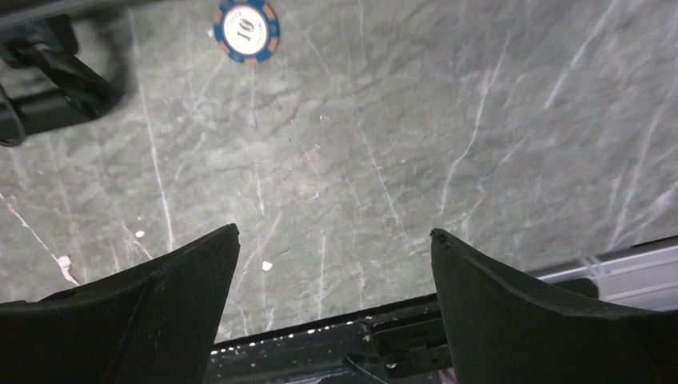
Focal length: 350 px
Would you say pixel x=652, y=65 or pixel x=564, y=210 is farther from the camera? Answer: Pixel x=564, y=210.
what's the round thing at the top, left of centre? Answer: a poker chip
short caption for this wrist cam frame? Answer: Gripper over a marbled surface
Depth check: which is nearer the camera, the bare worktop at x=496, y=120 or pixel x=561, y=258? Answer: The bare worktop at x=496, y=120.
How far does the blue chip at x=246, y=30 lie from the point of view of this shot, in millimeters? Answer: Approximately 213mm.
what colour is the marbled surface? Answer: grey with white veins
